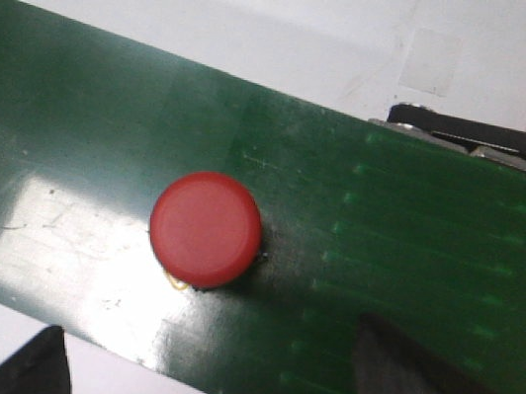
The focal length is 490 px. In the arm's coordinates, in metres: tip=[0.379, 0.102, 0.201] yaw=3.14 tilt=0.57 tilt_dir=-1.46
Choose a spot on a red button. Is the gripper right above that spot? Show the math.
Red button: pixel (206, 227)
Spot straight below the gripper: (236, 344)
Gap right in the image ≈ -0.006 m
Gap up in the image ≈ 0.040 m
Image right, in the arm's axes = (cos(yaw), sin(yaw)) = (cos(3.14), sin(3.14)) = (-1.000, 0.002)
Image up, in the arm's axes = (-sin(yaw), cos(yaw)) = (-0.002, -1.000)
Move = gap right · image right + gap up · image up = -0.006 · (-1.000, 0.002) + 0.040 · (-0.002, -1.000) = (0.006, -0.040) m
Target = tip + move = (0.379, 0.102) + (0.006, -0.040) = (0.385, 0.062) m
Length of the move = √(0.006² + (-0.040)²) = 0.040 m
Lined up (within 0.02 m)? 0.040 ≥ 0.02, so no
